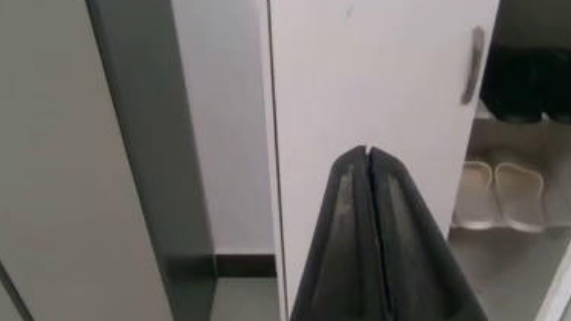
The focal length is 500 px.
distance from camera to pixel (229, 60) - 95.7 centimeters.
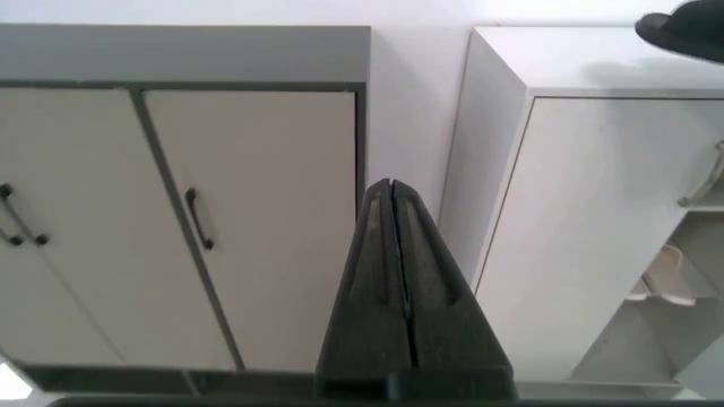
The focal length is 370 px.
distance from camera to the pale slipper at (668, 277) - 76.6 centimeters.
